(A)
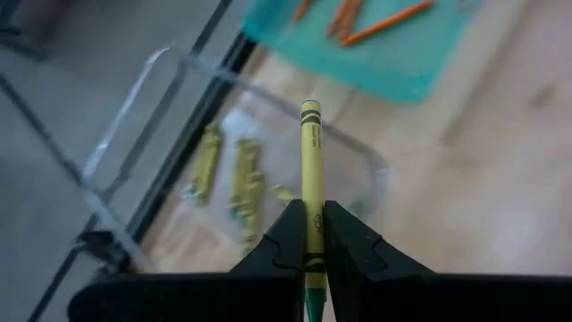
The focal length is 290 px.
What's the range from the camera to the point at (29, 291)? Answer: 176.5 centimetres
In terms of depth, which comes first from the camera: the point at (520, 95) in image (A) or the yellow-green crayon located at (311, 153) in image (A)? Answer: The yellow-green crayon located at (311, 153) in image (A)
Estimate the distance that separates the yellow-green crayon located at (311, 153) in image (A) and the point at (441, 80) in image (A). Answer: 20.6 centimetres
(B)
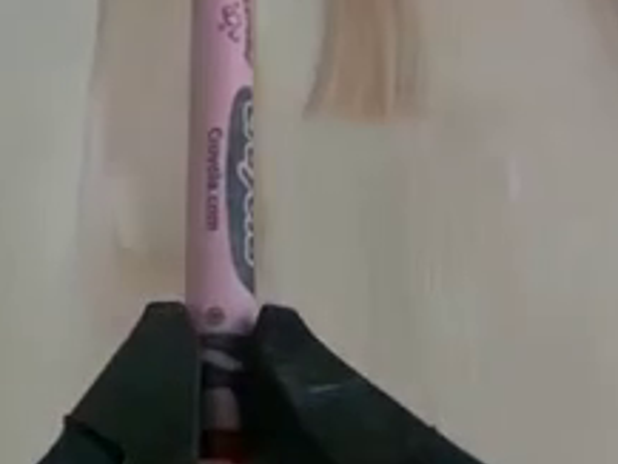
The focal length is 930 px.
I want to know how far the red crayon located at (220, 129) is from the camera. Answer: 11.3 centimetres
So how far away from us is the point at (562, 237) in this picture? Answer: 22.0 centimetres
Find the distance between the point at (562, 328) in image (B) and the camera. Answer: 20.6 centimetres
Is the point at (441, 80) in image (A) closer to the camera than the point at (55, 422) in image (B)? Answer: No
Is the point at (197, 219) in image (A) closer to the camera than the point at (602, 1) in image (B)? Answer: No
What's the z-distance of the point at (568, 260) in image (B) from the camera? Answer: 21.6 centimetres
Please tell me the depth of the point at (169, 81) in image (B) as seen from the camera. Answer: 23.4 centimetres
